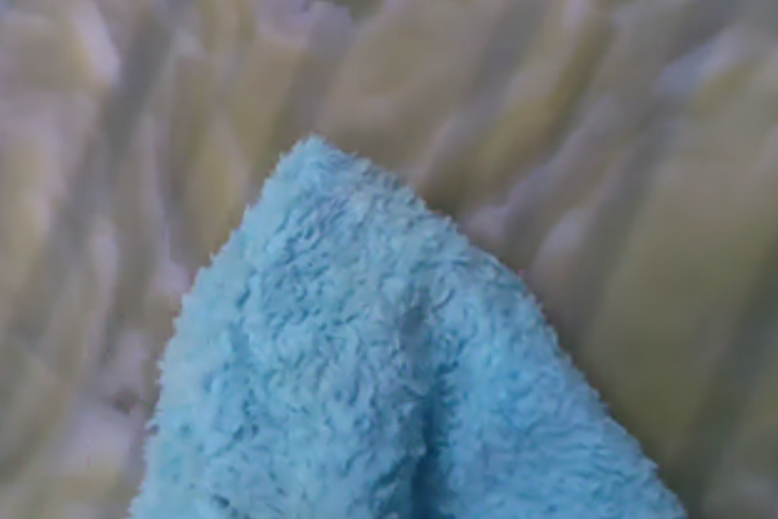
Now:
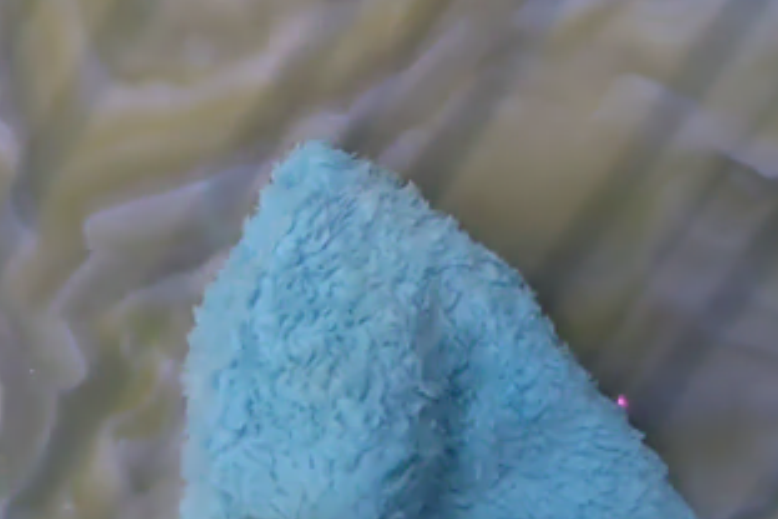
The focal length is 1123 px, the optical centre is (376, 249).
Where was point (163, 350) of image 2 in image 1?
hidden
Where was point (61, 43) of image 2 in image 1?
[218, 188]
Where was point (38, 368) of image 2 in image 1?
hidden
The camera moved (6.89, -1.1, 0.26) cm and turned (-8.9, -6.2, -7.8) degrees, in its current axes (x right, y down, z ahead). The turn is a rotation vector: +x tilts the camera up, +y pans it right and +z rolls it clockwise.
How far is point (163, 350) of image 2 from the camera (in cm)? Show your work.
Same point in image 1: hidden, so can't triangulate
Depth by eye ≈ 27.7 cm
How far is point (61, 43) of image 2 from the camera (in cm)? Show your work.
Same point in image 1: (218, 188)
Lens distortion: small
Without the rotation = (218, 188) rotated by (8.9, 6.2, 7.8) degrees = (360, -1)
Shift in x = 360 - 61 = 299 px
Pixels from centre = 360 - 376 = -16 px
Depth = (focal length · move right - pixels from centre · move ahead) / shift = (1123 · 6.89 - (-16) · 0.26) / 299 = (7737.47 - (-4.16)) / 299 = 7741.63 / 299 = 25.9 cm
